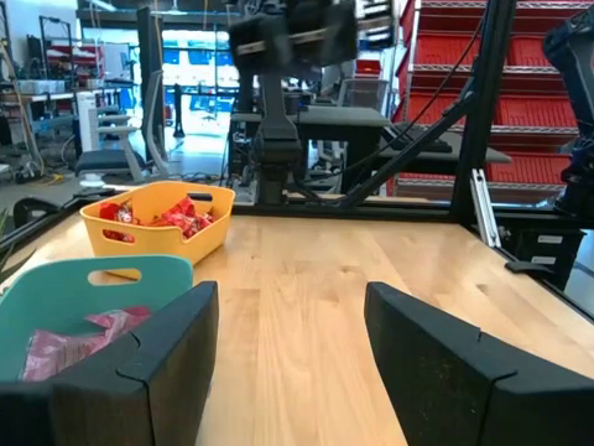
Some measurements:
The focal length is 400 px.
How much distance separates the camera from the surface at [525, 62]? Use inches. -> approx. 109.0 inches
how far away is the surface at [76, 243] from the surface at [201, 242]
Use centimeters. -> approx. 20.8 centimeters
